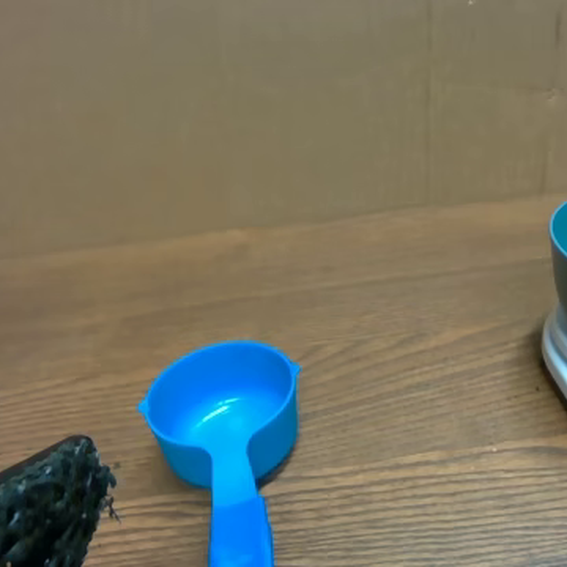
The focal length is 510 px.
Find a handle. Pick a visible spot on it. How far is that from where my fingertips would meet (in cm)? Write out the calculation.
Where the fingertips would meet: at (349, 466), depth ≈ 9.5 cm
Handle: at (238, 533), depth ≈ 21.3 cm
Forward = object depth - fingertip depth = 21.3 - 9.5 = 11.8 cm
Right of the fingertips ≈ -4.8 cm
Down from the fingertips ≈ 7.0 cm
Distance = √(forward² + right² + down²) = √(11.8² + (-4.8)² + 7.0²) = 14.5 cm
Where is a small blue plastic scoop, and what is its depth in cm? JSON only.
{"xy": [218, 407], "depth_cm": 33.0}
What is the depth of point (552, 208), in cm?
58.9
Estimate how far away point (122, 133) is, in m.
0.542
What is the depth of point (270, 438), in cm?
27.5
